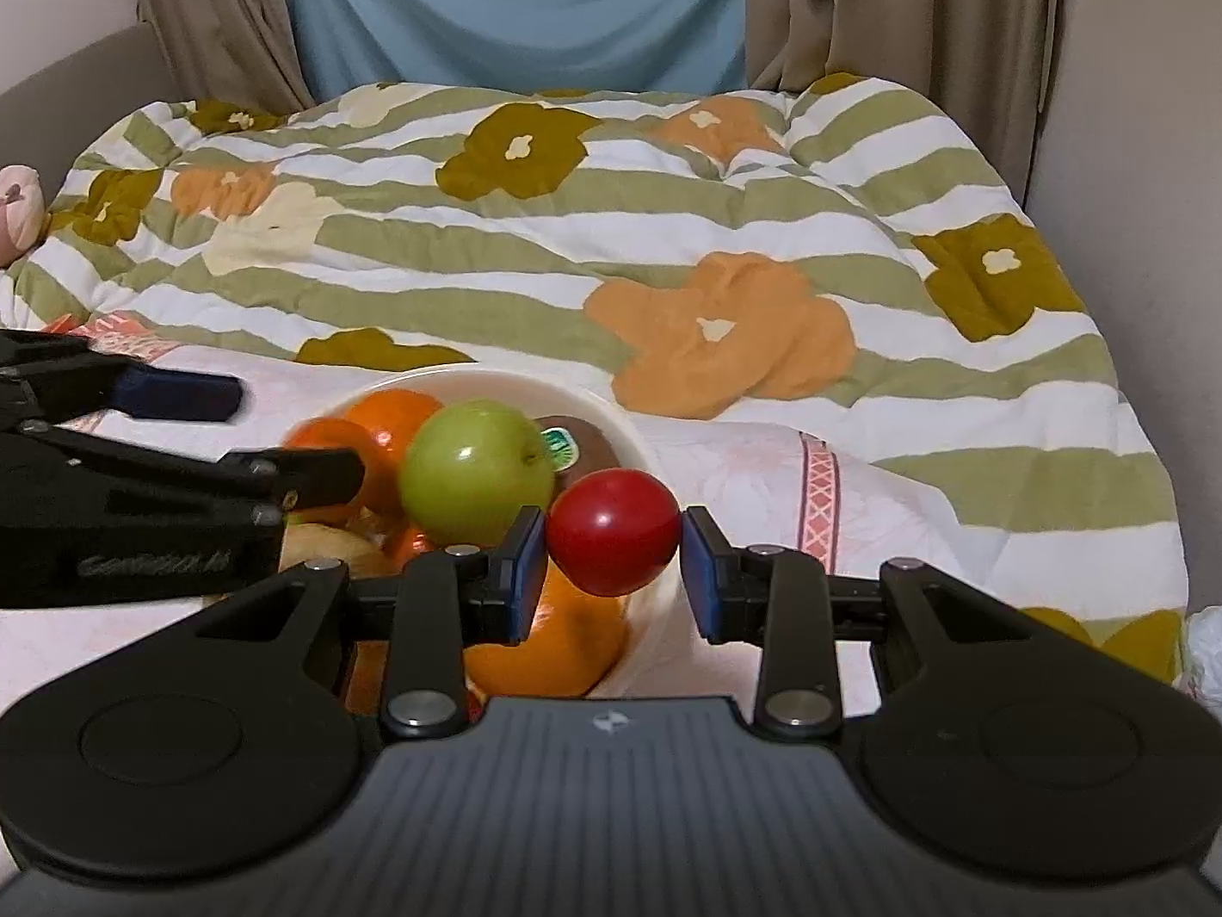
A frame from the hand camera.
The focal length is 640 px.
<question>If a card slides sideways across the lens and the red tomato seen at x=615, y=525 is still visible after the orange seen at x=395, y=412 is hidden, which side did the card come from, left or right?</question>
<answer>left</answer>
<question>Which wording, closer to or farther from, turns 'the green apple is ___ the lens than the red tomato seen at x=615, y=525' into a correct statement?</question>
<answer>farther from</answer>
